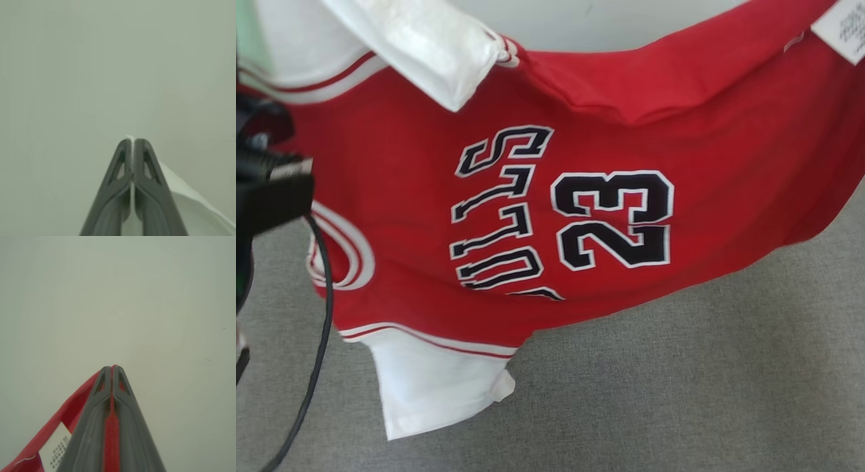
- So how far is the point at (53, 47) from the point at (65, 34) in cm?
- Around 3.4 centimeters
- What's the depth of the point at (65, 34) in this frame in cm?
- Around 49.7 centimeters
- distance from camera to the point at (53, 47) in cm?
- Around 49.1 centimeters
